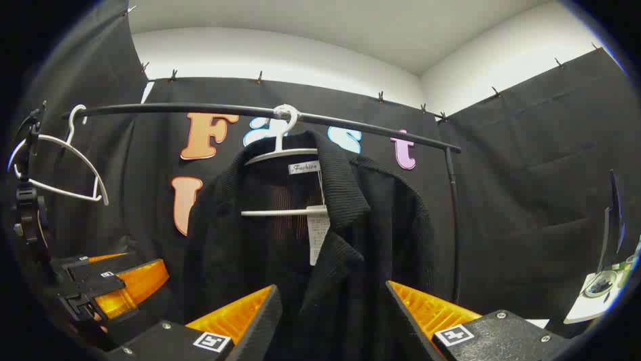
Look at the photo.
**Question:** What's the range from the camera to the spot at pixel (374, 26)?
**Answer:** 183.3 centimeters.

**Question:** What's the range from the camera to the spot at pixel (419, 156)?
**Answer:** 142.6 centimeters.

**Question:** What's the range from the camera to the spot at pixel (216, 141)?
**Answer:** 103.1 centimeters.

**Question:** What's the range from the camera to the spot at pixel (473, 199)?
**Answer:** 124.4 centimeters.

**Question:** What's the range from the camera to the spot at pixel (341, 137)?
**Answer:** 128.2 centimeters.

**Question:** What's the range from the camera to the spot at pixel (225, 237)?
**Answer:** 29.1 centimeters.

